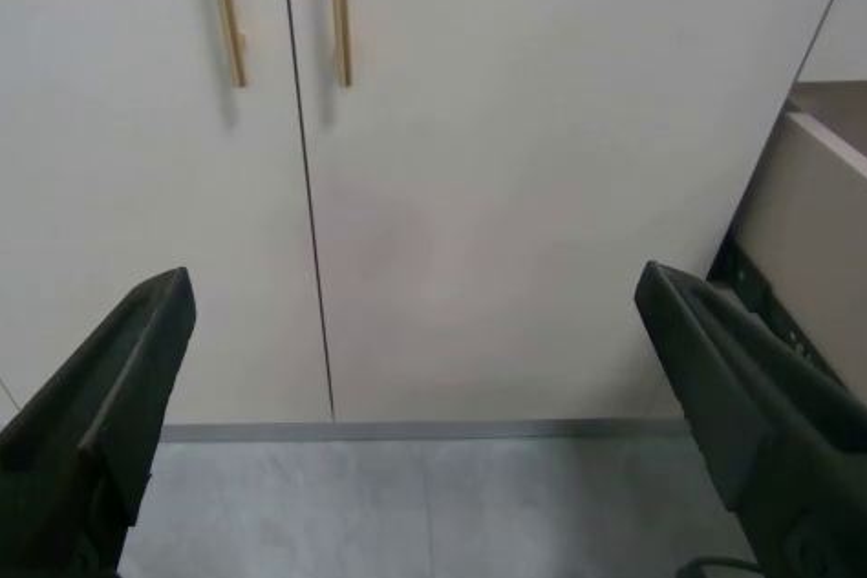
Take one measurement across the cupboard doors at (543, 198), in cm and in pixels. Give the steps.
True span ≈ 38.3 cm
Edges: (313, 198), (739, 198)
Span in pixels = 739 - 313 = 426 px
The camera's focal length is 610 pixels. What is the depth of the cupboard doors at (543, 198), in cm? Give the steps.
Depth = focal length × true span / span in pixels = 610 × 38.3 / 426 = 54.8 cm
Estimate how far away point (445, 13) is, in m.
0.429
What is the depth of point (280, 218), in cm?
54.8
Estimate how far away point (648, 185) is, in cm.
52.8
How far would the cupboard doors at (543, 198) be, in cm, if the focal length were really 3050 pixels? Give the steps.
Depth = focal length × true span / span in pixels = 3050 × 38.3 / 426 = 274.2 cm
